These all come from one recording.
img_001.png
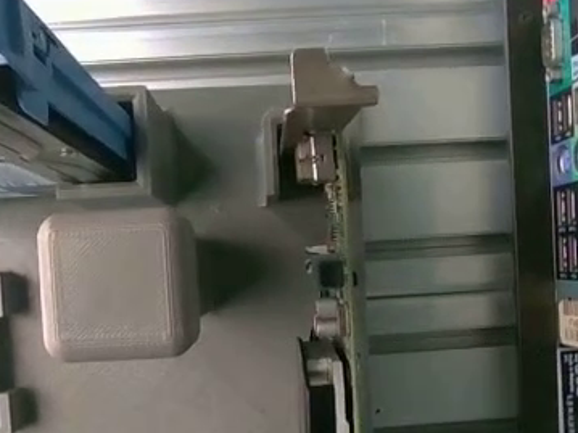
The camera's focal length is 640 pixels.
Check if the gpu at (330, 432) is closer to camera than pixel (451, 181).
Yes.
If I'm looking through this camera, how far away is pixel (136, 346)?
Roughly 120 millimeters.
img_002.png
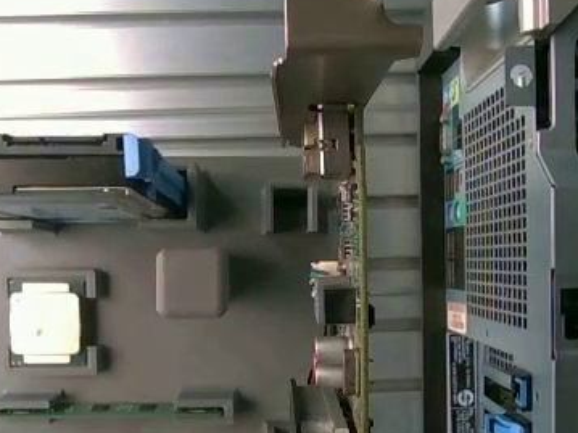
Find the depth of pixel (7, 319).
Roughly 393 millimeters from the viewpoint.
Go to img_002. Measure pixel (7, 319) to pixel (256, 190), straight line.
I'd say 176 millimeters.
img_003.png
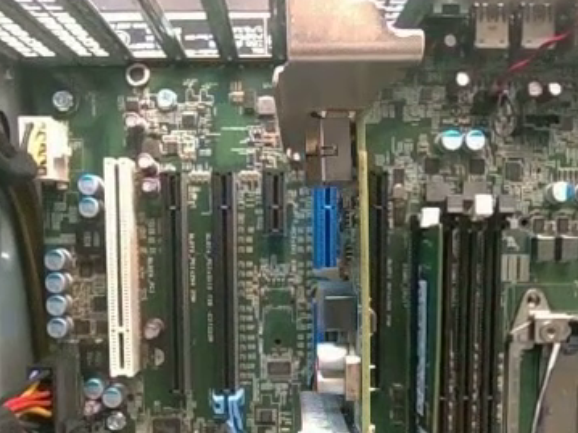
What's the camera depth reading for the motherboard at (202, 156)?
About 263 millimeters from the camera.
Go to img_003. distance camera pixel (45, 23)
Around 213 millimeters.
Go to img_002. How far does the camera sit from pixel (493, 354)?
360 millimeters from the camera.
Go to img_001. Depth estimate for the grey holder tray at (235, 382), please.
Approximately 257 millimeters.
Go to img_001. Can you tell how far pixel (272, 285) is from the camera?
It's roughly 261 millimeters from the lens.
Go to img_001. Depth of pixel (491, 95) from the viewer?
Its depth is about 273 millimeters.
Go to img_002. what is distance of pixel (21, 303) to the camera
The camera is 382 millimeters from pixel (21, 303).
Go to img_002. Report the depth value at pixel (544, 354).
Looks like 248 millimeters.
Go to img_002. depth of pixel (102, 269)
It's about 400 millimeters away.
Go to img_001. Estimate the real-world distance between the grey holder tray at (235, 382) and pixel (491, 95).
roughly 161 millimeters
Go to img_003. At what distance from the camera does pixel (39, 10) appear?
Roughly 201 millimeters from the viewpoint.
